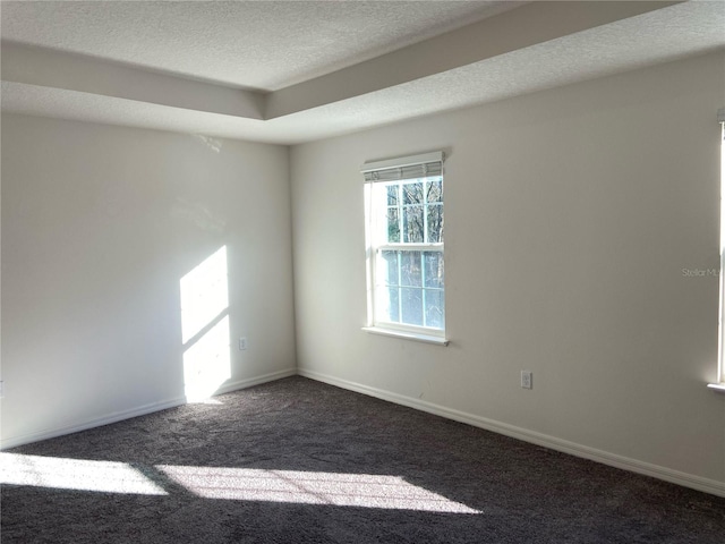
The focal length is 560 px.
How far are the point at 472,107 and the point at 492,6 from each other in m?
1.14

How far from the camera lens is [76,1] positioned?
2391 mm

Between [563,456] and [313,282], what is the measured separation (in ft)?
8.76

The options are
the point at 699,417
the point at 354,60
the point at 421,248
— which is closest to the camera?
the point at 699,417

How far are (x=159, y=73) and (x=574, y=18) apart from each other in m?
2.42

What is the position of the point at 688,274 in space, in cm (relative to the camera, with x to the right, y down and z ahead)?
(167, 1, 285)

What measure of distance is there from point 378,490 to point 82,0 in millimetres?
2718

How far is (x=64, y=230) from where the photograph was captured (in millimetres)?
3875

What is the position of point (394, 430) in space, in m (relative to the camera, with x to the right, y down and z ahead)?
(0.22, 1.09, 3.83)

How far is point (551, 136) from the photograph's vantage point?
11.0 feet

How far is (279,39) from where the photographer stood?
9.59 feet

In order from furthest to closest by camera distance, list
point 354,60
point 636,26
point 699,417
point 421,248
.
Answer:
point 421,248 → point 354,60 → point 699,417 → point 636,26

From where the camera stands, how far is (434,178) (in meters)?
4.09

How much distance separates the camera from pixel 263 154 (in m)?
5.04

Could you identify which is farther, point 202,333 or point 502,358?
point 202,333

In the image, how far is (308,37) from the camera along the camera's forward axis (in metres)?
2.93

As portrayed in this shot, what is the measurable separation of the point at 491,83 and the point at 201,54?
165cm

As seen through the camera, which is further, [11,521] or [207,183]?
[207,183]

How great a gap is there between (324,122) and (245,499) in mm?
2658

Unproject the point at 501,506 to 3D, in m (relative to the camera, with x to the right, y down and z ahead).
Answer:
(0.69, 1.16, 2.76)

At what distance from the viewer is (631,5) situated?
7.37 ft

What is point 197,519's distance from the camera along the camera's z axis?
2.71m

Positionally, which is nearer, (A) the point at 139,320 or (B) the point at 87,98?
(B) the point at 87,98
